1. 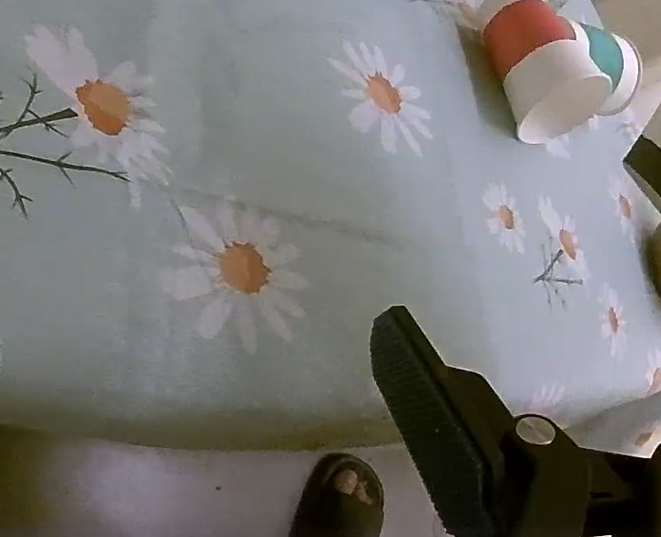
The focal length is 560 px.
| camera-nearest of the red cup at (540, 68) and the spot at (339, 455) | The red cup at (540, 68) |
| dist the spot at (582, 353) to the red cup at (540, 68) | 6.9 inches |
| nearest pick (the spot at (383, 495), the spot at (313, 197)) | The spot at (313, 197) |
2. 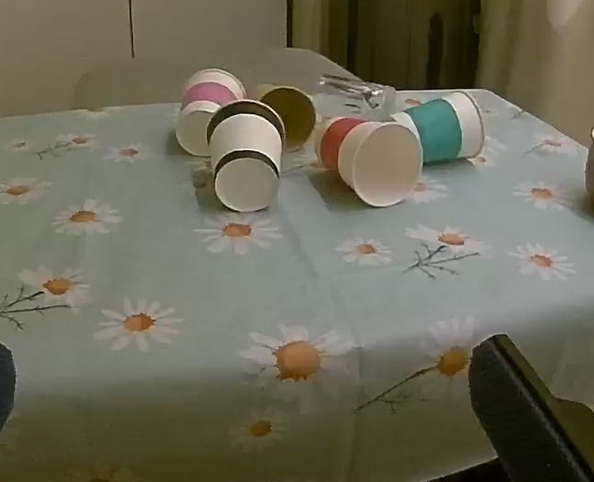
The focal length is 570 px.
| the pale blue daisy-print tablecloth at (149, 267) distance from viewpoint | 15.9 inches |
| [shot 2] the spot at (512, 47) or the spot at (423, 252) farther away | The spot at (512, 47) |
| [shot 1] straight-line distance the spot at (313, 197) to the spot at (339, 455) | 21.4 inches |
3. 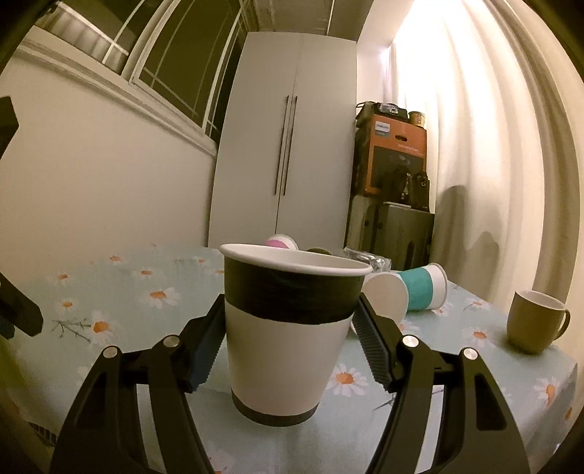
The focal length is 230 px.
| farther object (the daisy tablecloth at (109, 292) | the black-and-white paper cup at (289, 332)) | The daisy tablecloth |
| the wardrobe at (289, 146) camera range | 59.8 inches |
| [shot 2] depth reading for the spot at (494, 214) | 19.4 inches |
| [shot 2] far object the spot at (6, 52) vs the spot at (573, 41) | The spot at (6, 52) |
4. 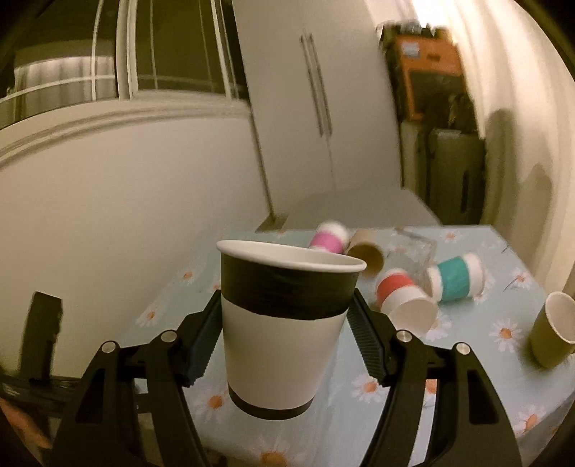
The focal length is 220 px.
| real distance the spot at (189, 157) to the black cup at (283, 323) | 41.0 inches |
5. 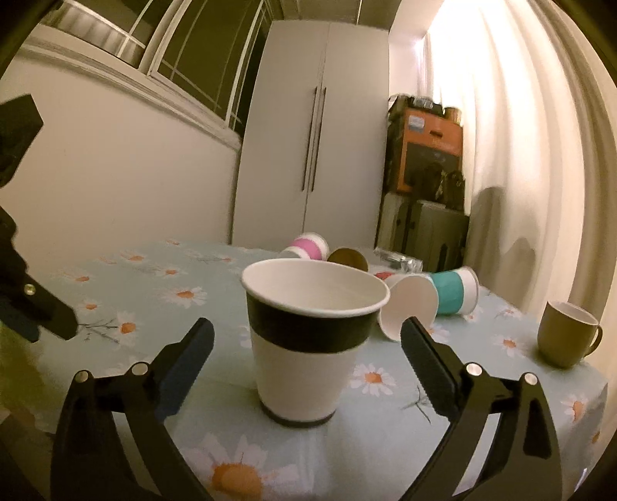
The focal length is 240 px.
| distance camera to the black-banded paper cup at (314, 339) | 3.5 inches |
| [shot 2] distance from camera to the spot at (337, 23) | 58.7 inches |
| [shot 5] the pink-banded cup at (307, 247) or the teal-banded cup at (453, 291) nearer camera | The teal-banded cup |
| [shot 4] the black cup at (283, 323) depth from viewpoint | 3.0 inches |
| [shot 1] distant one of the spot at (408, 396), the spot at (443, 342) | The spot at (443, 342) |
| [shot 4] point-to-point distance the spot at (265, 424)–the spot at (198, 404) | 3.6 inches |
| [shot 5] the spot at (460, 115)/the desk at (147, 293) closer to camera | The desk at (147, 293) |
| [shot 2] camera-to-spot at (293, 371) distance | 13.1 inches |
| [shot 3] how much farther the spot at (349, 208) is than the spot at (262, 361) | 58.5 inches |
